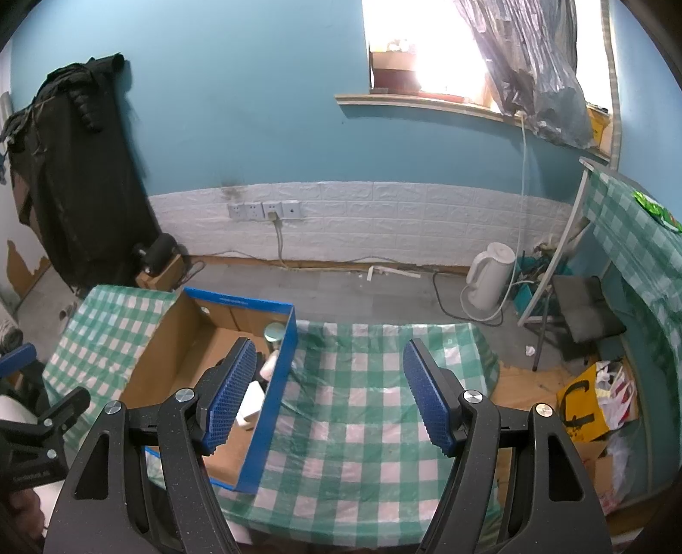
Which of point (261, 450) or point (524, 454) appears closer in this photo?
point (524, 454)

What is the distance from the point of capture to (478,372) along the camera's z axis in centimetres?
42.4

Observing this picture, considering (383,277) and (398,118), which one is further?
(383,277)

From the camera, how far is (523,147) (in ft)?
2.356

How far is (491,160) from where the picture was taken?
0.788 m

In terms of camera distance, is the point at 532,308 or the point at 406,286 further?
the point at 406,286

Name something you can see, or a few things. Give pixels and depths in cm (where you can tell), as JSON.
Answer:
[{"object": "tin", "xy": [274, 330], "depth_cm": 45.7}, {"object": "white kettle", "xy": [489, 276], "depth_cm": 90.2}, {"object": "yellow bag", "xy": [584, 406]}, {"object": "green checked tablecloth", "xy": [376, 410], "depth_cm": 41.7}, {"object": "box", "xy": [272, 385], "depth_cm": 34.8}]

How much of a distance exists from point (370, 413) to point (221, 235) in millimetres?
1109

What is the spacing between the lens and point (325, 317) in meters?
1.048

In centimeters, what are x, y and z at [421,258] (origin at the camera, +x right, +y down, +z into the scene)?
(35.9, -8.2, 114.5)

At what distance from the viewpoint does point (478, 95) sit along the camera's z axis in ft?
2.279

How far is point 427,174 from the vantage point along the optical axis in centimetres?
88.0

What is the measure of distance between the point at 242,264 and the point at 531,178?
4.542ft

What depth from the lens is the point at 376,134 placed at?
2.661ft

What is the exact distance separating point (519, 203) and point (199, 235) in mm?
1490

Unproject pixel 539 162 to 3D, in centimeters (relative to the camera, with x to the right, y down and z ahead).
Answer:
(76.1, -43.0, 73.6)

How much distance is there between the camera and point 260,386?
0.403 m

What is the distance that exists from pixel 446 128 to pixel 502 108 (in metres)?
0.221
